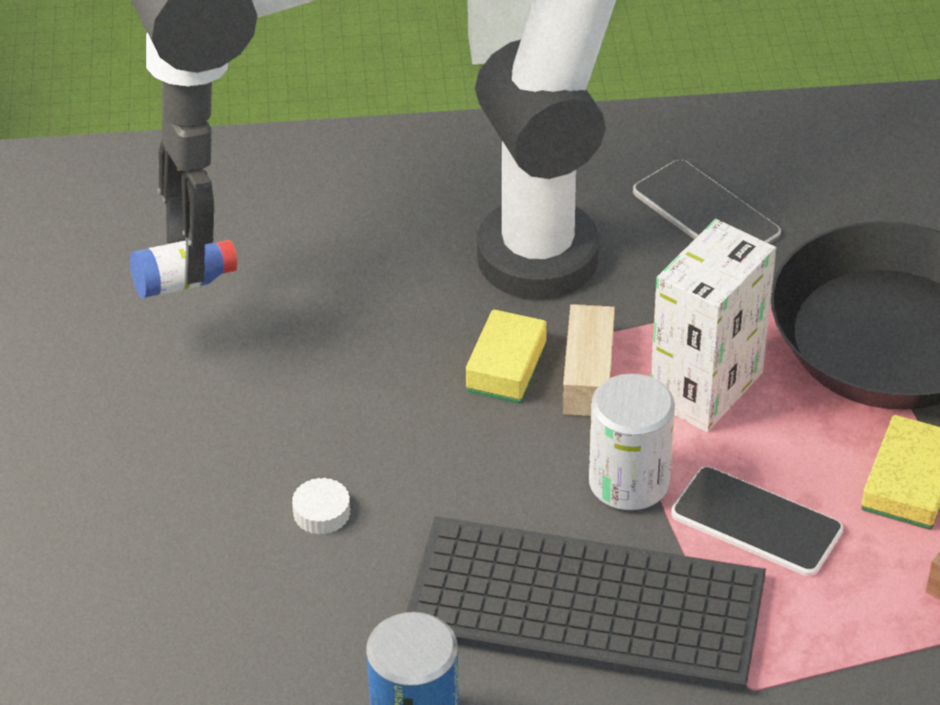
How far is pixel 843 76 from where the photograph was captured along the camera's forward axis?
3651mm

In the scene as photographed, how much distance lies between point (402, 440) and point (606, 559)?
0.24 m

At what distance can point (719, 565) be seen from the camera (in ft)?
6.91

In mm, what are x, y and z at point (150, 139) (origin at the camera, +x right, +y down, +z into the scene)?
(-343, -229, 2552)

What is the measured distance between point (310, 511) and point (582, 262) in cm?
40.2

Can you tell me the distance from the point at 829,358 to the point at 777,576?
0.28 meters

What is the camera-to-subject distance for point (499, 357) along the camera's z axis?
7.436ft

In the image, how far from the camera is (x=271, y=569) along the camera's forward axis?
2.13 metres

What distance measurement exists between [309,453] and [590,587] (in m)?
0.31

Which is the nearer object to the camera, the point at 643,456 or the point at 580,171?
the point at 643,456

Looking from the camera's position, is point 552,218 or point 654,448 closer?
point 654,448

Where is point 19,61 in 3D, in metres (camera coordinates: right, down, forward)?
(-0.700, -0.453, 3.702)

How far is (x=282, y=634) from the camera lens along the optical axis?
2.08m

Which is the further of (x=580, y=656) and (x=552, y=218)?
(x=552, y=218)

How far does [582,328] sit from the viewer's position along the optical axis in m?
2.28

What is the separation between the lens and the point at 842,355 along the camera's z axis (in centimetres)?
230.2

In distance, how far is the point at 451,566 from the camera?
2105 millimetres
